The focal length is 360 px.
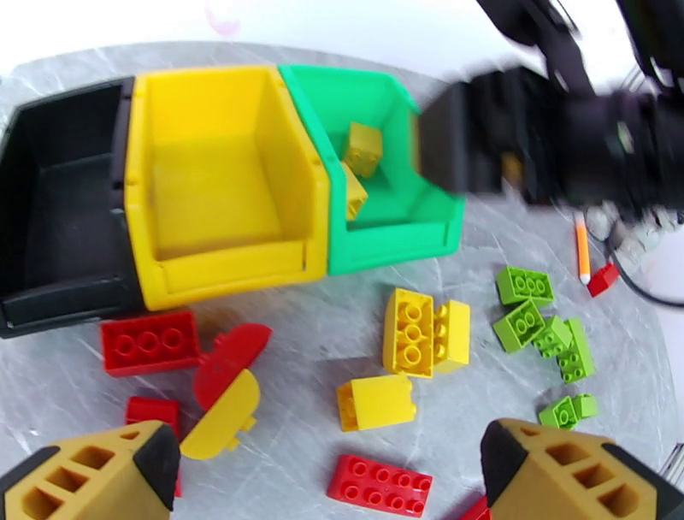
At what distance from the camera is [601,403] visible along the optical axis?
0.982 feet

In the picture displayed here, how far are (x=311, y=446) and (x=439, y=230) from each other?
188mm

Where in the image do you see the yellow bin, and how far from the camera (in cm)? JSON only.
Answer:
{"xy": [231, 274], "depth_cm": 21.4}

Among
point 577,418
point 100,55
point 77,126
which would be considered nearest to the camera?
point 77,126

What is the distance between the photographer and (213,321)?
234 mm

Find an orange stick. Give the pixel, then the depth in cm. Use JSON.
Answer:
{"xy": [582, 249], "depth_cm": 39.6}

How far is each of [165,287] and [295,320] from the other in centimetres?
9.6

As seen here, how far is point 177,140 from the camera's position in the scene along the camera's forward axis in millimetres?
290

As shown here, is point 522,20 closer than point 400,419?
Yes

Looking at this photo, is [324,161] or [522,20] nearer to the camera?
[522,20]

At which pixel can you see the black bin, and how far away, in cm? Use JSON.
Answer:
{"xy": [60, 300], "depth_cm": 16.9}

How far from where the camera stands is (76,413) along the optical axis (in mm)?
172

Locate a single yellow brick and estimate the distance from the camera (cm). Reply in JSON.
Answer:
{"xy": [376, 403], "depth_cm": 20.7}

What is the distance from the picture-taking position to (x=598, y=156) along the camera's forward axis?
0.112 meters

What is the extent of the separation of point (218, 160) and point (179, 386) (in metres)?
0.192

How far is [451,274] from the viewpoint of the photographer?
1.030ft

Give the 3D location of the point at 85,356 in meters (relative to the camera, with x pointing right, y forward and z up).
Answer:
(-0.167, 0.192, -0.059)

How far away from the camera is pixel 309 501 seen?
0.193 metres

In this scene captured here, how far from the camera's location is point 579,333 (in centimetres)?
29.0

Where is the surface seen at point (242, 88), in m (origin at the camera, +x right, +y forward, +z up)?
(-0.077, 0.270, 0.153)
